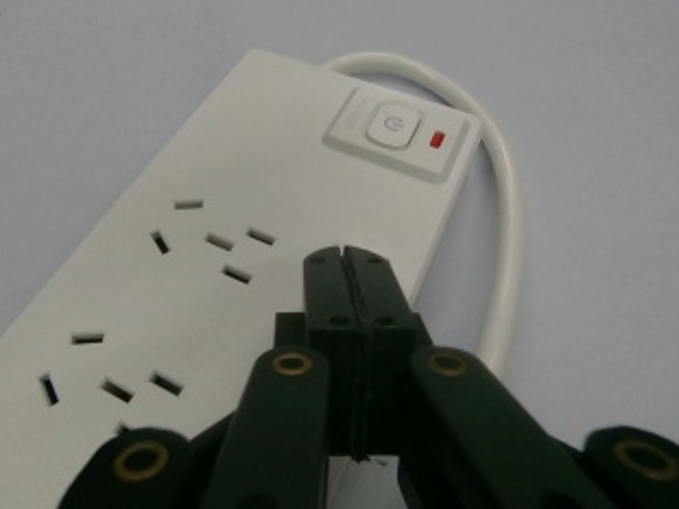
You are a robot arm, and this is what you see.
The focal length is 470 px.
the white power button at pixel column 396, row 119 real width: 0.5 inches
measured distance the power strip at pixel column 313, row 160 to the white power button at pixel column 396, row 119: 1.2 inches
the power strip at pixel column 313, row 160 depth from viewpoint: 5.5 inches
depth reading for the white power button at pixel column 396, row 119: 5.7 inches
